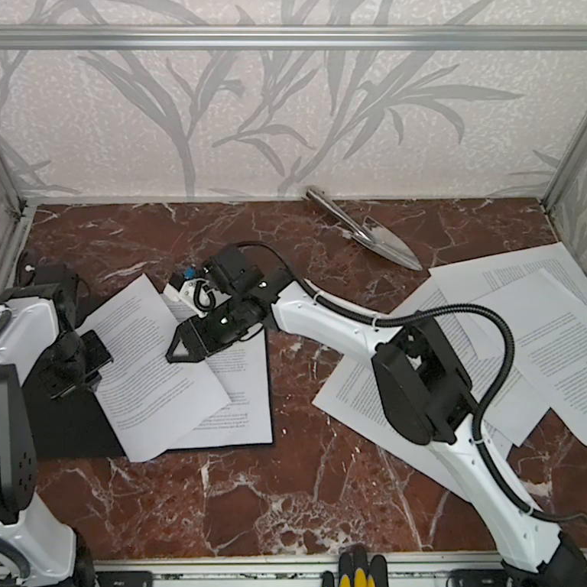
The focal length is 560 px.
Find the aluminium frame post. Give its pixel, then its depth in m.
(13, 199), 1.233 m
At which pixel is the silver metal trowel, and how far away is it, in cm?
(369, 233), 117.2 cm
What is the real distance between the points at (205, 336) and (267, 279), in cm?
15.7
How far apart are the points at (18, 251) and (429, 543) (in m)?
0.94
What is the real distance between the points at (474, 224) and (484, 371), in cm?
35.9
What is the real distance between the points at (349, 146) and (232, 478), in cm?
69.1
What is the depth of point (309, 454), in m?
0.89
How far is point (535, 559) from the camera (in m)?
0.65
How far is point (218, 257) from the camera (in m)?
0.82
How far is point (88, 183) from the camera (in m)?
1.25
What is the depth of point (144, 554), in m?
0.80
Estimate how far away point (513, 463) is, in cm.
88.3
